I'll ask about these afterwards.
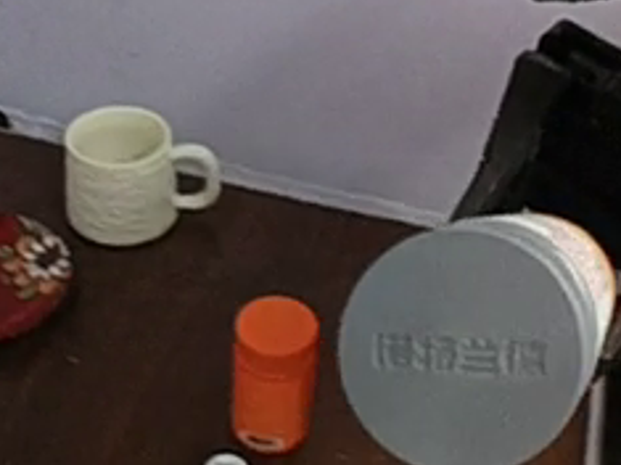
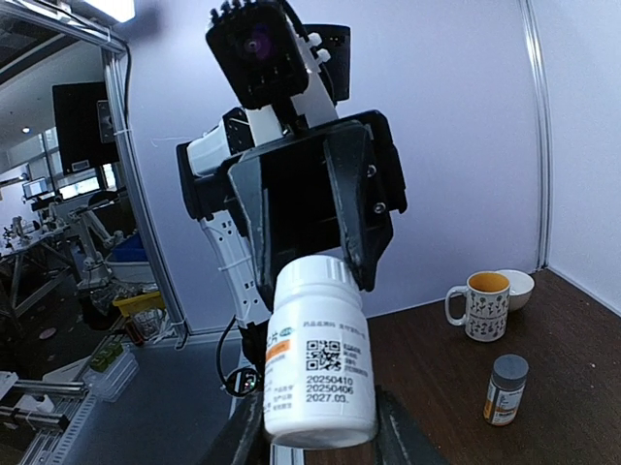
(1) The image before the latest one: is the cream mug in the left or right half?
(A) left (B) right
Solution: A
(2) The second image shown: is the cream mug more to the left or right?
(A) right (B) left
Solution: A
